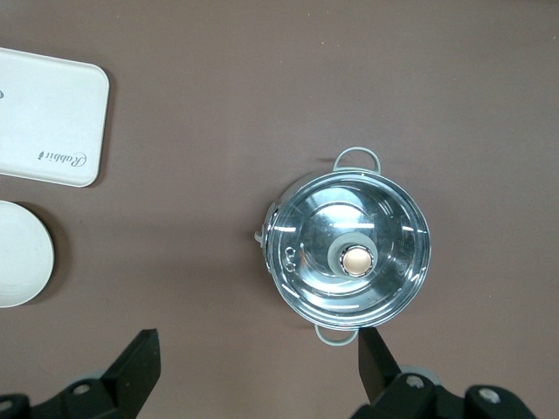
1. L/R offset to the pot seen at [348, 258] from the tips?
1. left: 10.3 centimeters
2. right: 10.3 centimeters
2
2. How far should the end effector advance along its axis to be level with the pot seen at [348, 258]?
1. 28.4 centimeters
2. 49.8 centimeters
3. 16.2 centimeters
1
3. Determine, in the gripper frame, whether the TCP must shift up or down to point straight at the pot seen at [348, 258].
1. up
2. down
2
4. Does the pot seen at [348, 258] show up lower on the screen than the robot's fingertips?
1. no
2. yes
1
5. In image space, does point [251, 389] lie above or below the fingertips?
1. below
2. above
1
